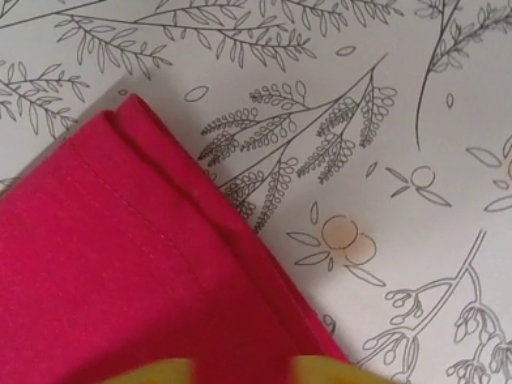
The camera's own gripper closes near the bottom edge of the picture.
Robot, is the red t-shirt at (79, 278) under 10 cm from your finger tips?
Yes.
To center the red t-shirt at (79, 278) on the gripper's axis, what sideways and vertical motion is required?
5.0 cm left; 2.0 cm down.
